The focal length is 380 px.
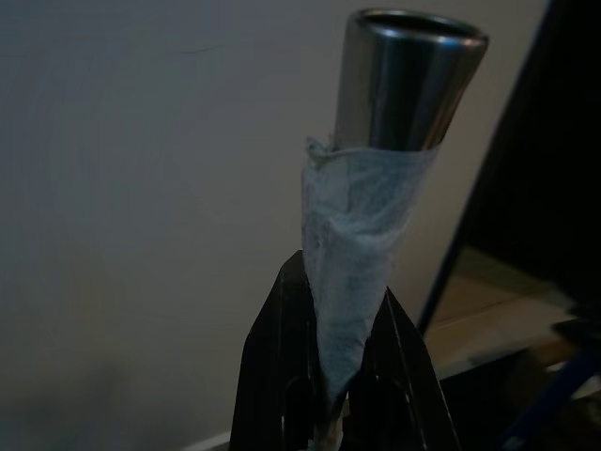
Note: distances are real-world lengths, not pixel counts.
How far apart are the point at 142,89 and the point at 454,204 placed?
0.447 metres

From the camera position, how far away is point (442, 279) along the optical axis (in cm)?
66.7

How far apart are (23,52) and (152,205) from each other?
145 mm

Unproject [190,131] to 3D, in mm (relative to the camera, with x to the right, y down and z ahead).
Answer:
(-95, -83, 321)

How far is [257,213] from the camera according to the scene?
1.310ft

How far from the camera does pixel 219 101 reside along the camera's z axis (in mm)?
316

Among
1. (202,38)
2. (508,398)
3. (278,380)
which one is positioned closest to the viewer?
(278,380)

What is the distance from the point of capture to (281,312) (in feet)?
0.235

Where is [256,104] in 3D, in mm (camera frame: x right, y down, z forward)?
(-40, -109, 331)

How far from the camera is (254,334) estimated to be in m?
0.072

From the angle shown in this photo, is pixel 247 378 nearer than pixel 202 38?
Yes

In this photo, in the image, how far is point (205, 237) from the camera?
38.9 cm

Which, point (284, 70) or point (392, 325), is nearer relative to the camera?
point (392, 325)

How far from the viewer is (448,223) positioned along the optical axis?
581 millimetres

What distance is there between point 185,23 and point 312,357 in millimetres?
283

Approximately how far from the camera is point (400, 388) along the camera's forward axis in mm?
63

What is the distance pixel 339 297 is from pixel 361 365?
15 millimetres
